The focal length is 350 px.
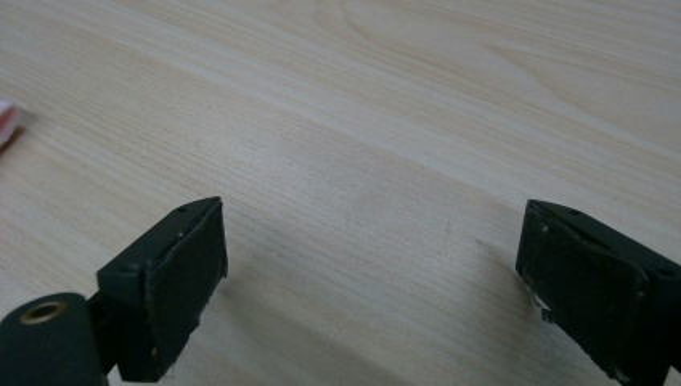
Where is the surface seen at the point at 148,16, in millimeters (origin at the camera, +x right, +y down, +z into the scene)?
(-90, -83, 164)

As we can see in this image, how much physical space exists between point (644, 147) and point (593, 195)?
31 millimetres

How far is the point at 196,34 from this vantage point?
157 mm

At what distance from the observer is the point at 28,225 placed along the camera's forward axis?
0.113 meters

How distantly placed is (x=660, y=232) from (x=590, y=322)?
0.068 meters

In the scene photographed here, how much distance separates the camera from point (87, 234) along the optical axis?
111mm

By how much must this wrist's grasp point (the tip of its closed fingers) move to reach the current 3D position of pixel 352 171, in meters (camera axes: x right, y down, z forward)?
(-0.004, -0.014, 0.008)

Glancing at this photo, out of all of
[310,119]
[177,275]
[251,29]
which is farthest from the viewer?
[251,29]

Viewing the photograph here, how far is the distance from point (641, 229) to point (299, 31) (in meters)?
0.148

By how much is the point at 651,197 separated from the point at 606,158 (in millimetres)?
18

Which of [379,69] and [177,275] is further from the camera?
[379,69]

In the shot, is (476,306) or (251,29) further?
(251,29)

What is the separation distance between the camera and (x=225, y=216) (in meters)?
0.113

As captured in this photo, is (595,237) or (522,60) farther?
(522,60)

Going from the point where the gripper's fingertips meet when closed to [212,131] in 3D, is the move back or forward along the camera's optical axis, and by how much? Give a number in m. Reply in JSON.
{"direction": "forward", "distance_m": 0.018}

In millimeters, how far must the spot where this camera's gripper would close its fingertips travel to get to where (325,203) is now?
14

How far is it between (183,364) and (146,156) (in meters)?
0.073

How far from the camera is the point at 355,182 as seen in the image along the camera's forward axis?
118mm

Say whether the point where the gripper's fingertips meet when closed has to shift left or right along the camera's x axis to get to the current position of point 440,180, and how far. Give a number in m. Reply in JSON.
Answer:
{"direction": "right", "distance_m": 0.025}

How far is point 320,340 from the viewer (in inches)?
3.75

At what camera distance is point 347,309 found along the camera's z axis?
0.324 feet

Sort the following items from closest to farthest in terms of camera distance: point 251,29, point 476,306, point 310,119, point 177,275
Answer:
point 177,275 < point 476,306 < point 310,119 < point 251,29

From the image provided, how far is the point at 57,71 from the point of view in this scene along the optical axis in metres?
0.148

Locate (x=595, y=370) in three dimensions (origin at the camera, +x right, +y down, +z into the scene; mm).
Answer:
(67, 47, 91)

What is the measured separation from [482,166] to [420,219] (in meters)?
0.031

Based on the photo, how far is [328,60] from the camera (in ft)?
0.482

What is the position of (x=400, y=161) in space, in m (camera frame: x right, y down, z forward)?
(0.021, -0.011, 0.122)
